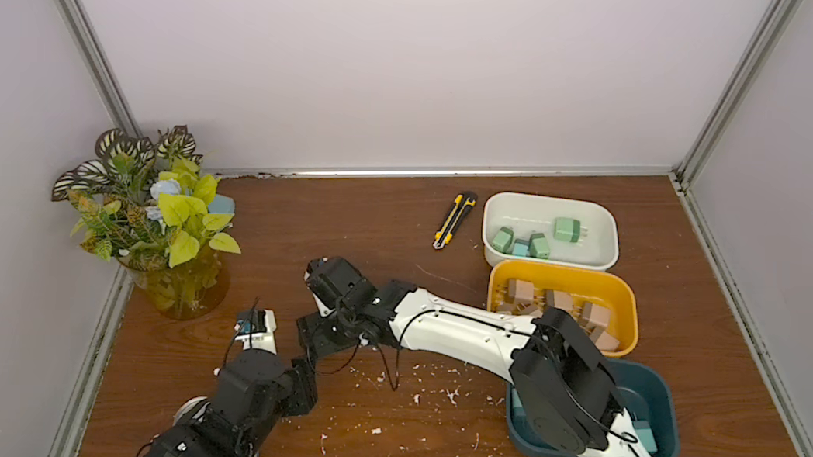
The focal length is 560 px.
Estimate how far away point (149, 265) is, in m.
0.840
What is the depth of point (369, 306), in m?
0.718
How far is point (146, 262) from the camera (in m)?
0.842
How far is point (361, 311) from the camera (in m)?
0.723
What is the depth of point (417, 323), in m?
0.659
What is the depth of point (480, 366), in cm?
63.4
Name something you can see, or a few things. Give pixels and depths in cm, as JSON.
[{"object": "artificial plant in amber vase", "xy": [166, 217], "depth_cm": 81.9}, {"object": "white storage box", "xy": [542, 229], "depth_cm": 111.1}]
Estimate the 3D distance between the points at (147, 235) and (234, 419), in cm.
42.0
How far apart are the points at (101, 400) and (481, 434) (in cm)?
61.8
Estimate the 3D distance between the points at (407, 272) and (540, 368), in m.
0.540
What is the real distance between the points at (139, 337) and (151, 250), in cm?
20.7
